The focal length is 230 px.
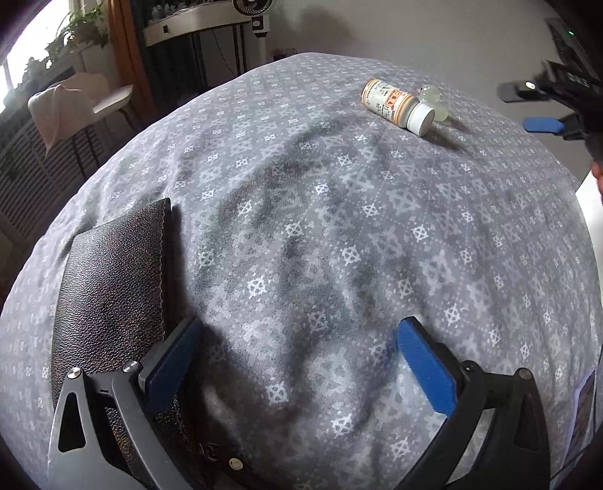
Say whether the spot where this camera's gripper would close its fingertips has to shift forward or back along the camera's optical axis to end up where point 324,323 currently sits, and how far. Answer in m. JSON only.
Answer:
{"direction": "back", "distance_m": 0.025}

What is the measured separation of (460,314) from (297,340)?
93 mm

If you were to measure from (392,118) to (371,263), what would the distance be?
17.9 cm

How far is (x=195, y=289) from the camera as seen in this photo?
4.56 inches

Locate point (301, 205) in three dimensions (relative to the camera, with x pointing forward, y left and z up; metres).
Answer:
(0.143, -0.002, 0.027)

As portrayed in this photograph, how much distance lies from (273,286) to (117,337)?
8.5cm

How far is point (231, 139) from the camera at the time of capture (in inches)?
7.82

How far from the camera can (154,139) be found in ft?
0.74

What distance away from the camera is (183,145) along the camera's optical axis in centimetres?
20.4

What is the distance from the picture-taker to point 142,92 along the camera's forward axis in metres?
0.94

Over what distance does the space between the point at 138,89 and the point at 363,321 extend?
1.64m

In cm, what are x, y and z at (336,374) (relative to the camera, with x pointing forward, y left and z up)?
(9.3, -1.7, -5.7)

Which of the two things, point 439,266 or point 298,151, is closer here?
point 439,266

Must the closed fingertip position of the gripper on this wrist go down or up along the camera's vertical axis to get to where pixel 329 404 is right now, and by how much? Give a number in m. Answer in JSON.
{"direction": "down", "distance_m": 0.035}

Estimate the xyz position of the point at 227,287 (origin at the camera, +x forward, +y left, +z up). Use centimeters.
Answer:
(11.7, 3.7, -2.0)

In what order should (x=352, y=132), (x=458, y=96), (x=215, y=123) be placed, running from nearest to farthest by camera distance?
(x=352, y=132)
(x=215, y=123)
(x=458, y=96)

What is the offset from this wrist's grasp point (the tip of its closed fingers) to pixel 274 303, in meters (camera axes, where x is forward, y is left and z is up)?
(-0.019, 0.011, 0.008)

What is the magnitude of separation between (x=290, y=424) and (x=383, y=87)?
0.962 ft

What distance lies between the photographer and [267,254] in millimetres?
125

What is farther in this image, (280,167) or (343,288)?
(280,167)

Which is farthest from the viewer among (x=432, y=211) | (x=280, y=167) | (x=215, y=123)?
(x=215, y=123)

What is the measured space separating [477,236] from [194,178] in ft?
0.74

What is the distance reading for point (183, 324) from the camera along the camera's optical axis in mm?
91

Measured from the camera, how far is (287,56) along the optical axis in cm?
96.1

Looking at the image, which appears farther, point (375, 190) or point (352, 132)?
point (352, 132)

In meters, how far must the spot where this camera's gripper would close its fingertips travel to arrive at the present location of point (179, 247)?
0.08

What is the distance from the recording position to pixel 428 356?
0.238 feet
